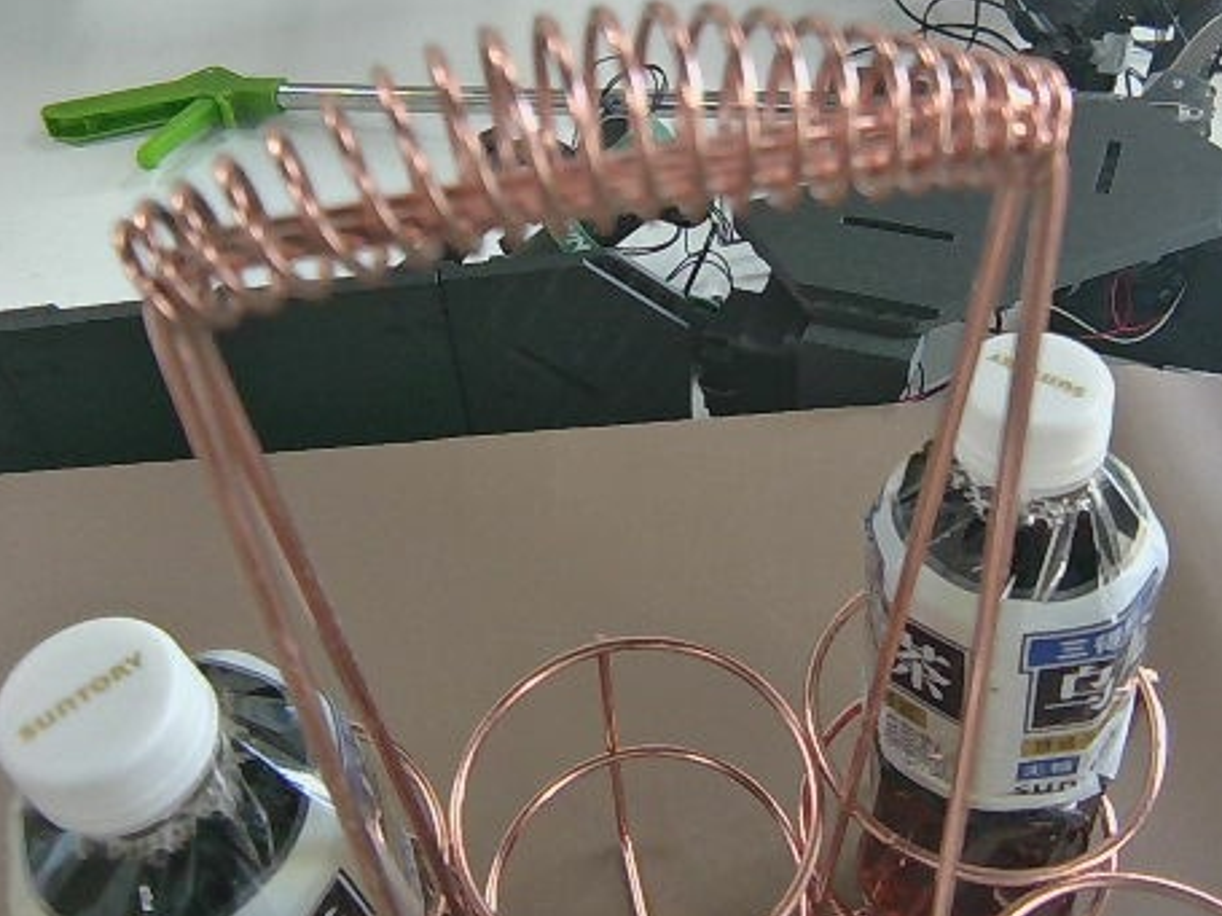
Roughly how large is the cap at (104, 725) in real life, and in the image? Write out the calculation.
True size ≈ 3.4 cm
Edge pixels: (41, 646), (172, 809)
Size in pixels = sqrt((172 - 41)^2 + (809 - 646)^2) = 209 px
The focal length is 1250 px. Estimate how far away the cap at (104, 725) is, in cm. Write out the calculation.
Depth = focal length * true size / size in pixels = 1250 * 3.4 / 209 = 20.3 cm
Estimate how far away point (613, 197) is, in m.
0.121
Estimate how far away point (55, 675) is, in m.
0.200
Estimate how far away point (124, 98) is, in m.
0.886
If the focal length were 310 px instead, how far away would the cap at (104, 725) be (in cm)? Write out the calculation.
Depth = focal length * true size / size in pixels = 310 * 3.4 / 209 = 5.0 cm
